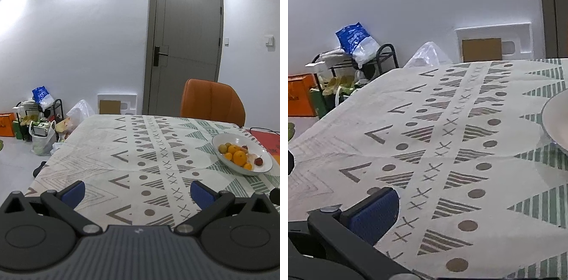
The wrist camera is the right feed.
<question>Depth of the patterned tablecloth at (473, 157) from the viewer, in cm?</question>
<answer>39.0cm</answer>
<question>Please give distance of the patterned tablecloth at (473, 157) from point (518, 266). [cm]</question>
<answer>17.3cm</answer>
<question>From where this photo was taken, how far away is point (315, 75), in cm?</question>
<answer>231.5cm</answer>
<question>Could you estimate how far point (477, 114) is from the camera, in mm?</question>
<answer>459mm</answer>
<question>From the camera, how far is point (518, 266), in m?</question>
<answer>0.240m</answer>
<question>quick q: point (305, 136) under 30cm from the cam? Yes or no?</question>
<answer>No</answer>
